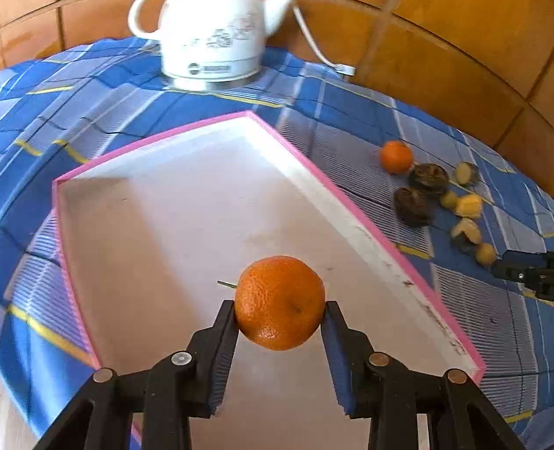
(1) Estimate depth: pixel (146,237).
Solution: 175 millimeters
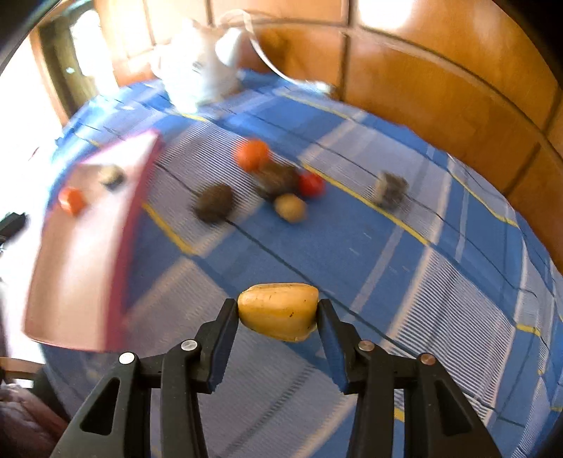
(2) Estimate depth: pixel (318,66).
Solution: 319 millimeters
